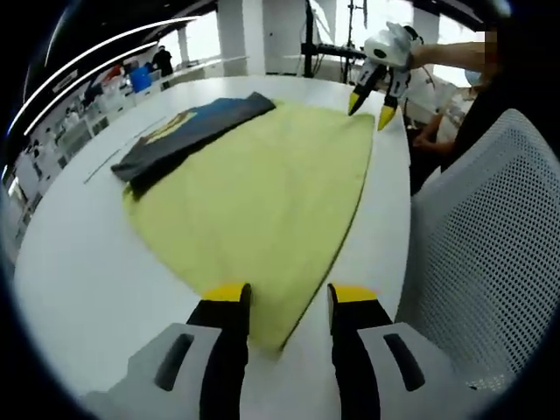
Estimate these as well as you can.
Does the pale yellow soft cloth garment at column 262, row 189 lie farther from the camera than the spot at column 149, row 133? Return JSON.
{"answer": false}
